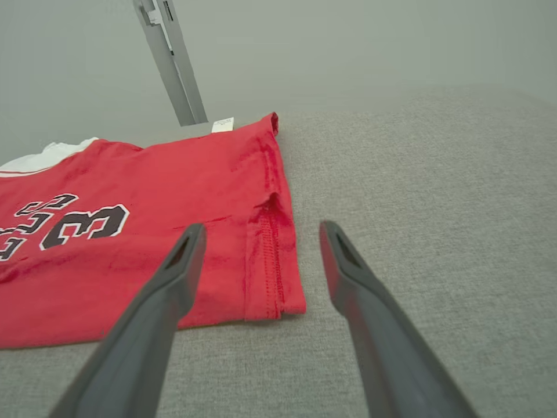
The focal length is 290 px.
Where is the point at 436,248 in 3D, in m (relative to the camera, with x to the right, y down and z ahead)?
(0.103, 0.026, 0.195)

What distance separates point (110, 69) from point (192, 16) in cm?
23.2

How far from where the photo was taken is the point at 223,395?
14.5 cm

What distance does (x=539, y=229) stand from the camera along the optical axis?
0.200 metres

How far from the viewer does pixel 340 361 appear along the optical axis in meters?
0.152

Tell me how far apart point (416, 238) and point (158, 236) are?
0.615ft

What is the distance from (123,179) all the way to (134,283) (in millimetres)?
140

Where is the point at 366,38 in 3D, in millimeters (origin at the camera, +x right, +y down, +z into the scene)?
(185, -361, 613)

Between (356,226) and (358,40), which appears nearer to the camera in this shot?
(356,226)

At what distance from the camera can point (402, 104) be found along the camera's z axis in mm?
369

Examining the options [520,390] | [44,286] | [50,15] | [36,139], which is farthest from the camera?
[36,139]

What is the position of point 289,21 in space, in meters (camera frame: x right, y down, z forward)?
(0.022, -0.385, 0.584)

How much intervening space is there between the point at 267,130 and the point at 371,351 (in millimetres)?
237

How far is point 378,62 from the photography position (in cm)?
64.7

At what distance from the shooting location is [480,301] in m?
0.168

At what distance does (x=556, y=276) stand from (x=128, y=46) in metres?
0.759

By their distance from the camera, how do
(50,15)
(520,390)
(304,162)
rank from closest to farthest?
(520,390) < (304,162) < (50,15)

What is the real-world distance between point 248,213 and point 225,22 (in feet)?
1.754

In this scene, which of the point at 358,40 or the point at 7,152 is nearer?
the point at 358,40

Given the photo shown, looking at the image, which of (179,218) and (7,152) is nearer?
(179,218)

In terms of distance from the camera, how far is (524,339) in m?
0.152

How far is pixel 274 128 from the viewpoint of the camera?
318 mm

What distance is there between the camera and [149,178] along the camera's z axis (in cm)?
28.3
